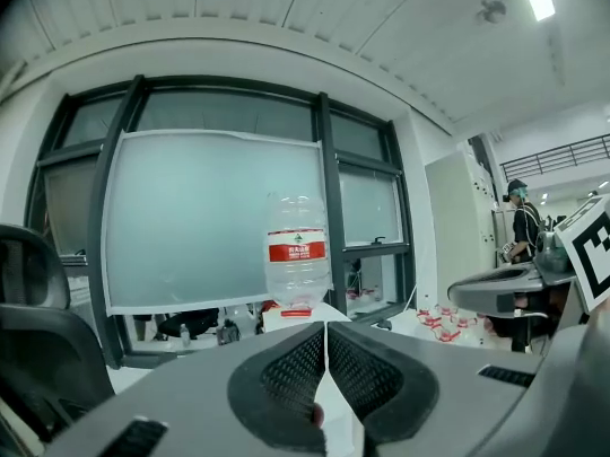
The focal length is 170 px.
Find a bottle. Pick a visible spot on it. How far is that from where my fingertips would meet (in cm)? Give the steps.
Where the fingertips would meet: pixel (334, 316), depth: about 11.0 cm
Bottle: pixel (296, 251), depth: about 53.2 cm
Ahead = object depth - fingertip depth = 53.2 - 11.0 = 42.2 cm
Right of the fingertips: about -9.0 cm
Down from the fingertips: about -1.4 cm
Straight-line distance = sqrt(ahead^2 + right^2 + down^2) = sqrt(42.2^2 + (-9.0)^2 + (-1.4)^2) = 43.2 cm
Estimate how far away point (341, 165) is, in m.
1.396
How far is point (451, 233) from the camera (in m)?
1.285
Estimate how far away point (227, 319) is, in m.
1.092
